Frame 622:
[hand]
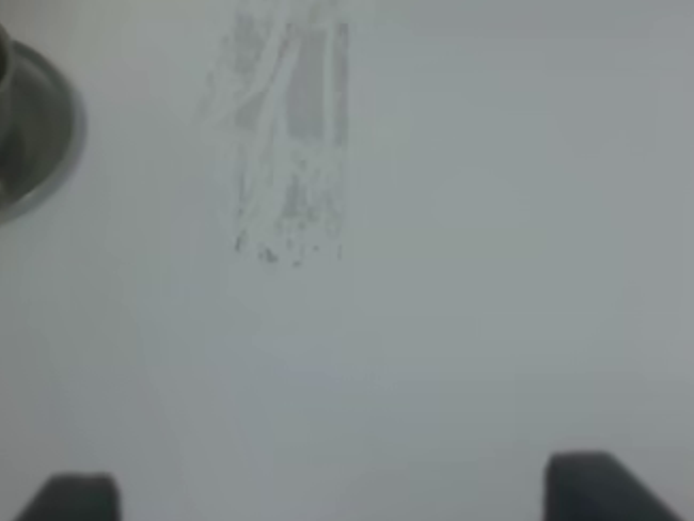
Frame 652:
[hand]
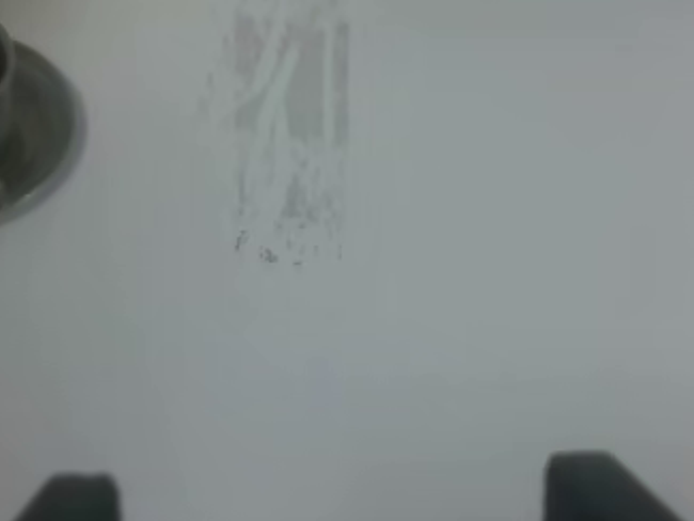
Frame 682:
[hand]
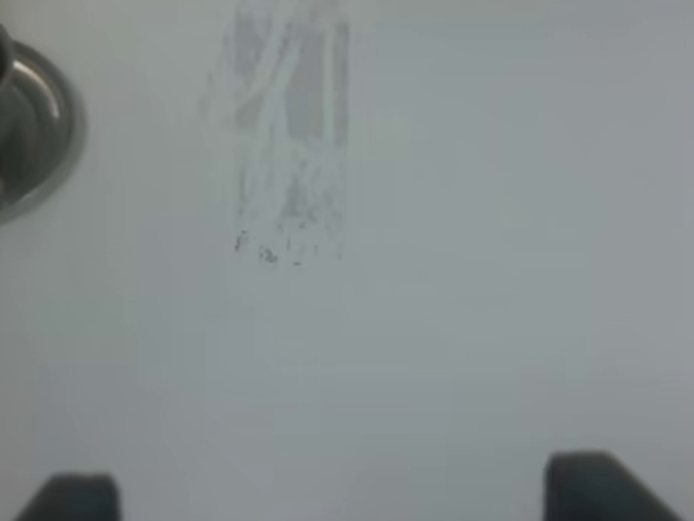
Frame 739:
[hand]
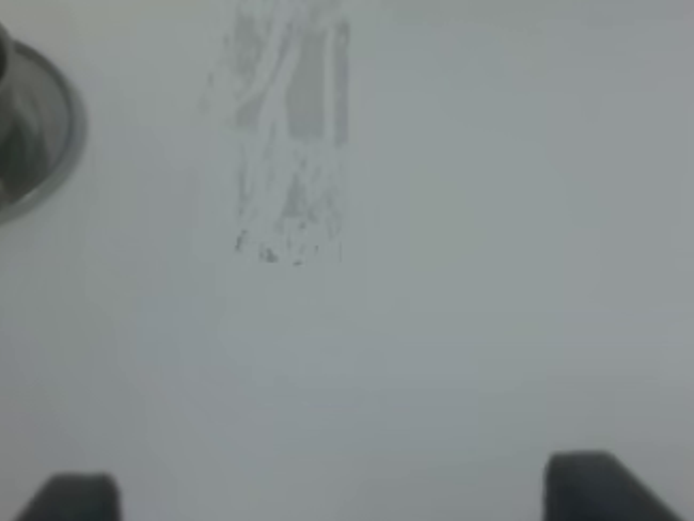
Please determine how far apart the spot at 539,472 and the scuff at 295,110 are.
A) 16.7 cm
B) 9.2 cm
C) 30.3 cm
A
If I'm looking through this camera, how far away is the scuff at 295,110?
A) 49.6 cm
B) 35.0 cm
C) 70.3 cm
A
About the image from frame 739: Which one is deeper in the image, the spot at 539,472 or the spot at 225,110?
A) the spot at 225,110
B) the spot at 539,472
A
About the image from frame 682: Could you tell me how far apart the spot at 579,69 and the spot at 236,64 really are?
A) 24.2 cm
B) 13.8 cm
B
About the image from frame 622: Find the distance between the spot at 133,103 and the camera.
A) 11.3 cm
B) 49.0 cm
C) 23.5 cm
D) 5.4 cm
B
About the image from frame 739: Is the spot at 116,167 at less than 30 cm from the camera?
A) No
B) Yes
A
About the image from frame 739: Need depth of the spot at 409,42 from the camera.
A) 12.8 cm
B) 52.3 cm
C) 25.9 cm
B
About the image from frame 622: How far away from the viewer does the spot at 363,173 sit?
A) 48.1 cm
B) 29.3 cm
A
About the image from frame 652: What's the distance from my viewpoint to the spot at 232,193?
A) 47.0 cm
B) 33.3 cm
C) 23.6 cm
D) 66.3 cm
A
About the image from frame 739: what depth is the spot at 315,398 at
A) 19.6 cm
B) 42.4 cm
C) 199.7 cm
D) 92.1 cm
B
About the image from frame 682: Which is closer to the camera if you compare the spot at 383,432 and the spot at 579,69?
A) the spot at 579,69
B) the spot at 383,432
B
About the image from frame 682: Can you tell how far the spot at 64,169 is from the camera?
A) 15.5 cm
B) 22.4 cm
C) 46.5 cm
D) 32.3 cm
C
